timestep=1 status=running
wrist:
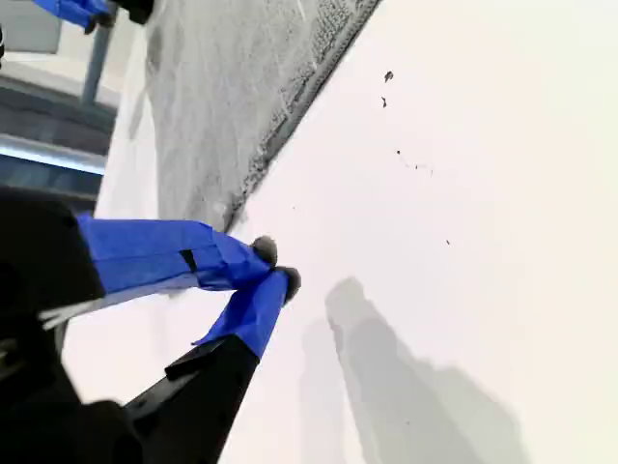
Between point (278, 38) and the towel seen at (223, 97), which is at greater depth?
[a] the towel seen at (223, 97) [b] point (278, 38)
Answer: [a] the towel seen at (223, 97)
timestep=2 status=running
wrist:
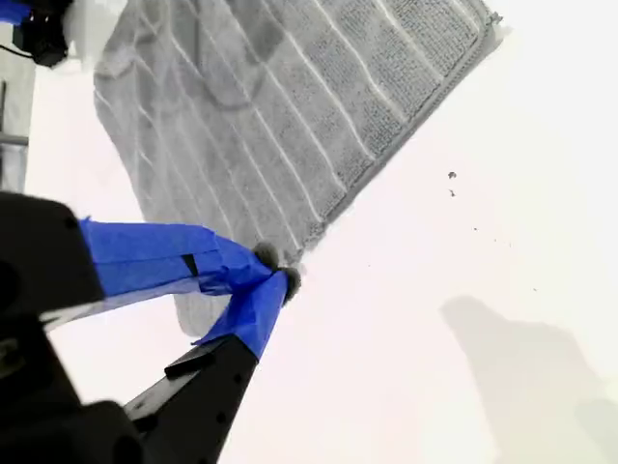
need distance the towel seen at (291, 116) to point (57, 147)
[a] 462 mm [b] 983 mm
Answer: [a] 462 mm
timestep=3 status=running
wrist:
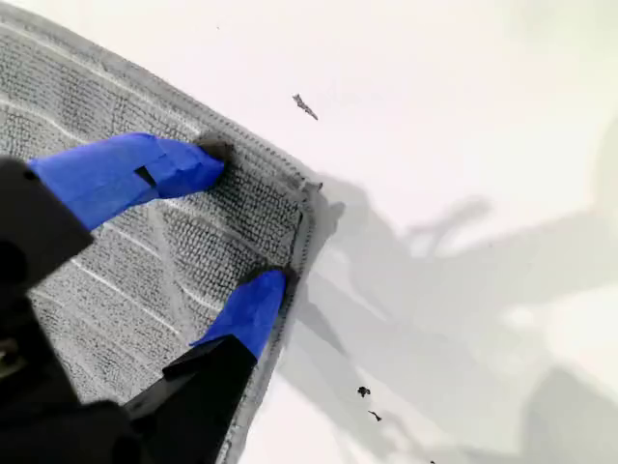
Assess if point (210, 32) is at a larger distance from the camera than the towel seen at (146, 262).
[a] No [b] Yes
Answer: [a] No
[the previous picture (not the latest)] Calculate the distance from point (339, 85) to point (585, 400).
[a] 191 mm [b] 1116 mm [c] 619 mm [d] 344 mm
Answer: [a] 191 mm
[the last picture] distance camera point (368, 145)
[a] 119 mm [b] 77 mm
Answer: [a] 119 mm
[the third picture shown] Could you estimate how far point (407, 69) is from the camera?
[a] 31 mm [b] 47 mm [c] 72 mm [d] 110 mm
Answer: [d] 110 mm
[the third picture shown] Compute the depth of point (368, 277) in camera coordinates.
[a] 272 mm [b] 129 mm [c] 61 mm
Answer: [b] 129 mm
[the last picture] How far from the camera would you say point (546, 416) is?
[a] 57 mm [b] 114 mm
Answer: [b] 114 mm
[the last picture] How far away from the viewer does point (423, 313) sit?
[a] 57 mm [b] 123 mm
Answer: [b] 123 mm
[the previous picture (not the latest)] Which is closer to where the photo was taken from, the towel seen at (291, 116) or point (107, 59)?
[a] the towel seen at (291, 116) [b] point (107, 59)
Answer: [a] the towel seen at (291, 116)
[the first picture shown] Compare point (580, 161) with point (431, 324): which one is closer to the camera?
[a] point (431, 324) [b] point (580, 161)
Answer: [b] point (580, 161)
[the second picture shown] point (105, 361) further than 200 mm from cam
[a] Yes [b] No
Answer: [a] Yes
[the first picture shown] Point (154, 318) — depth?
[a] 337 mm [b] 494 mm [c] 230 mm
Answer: [a] 337 mm
